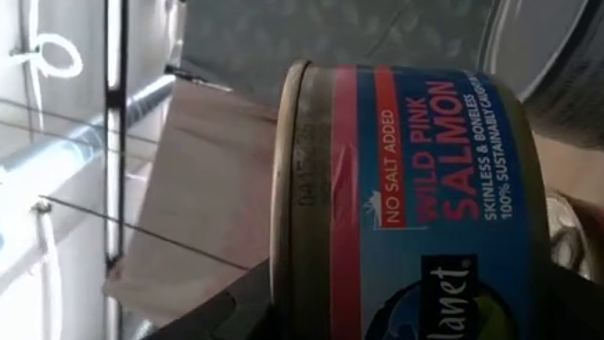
| point (101, 199) depth (from camera) | 3.3 m. |
| point (125, 196) z-depth | 2.9 m. |
| sensor-to-point (459, 32) distance | 1.5 m. |
| point (459, 52) depth value | 1.5 m. |
| depth at point (11, 164) | 2.6 m. |
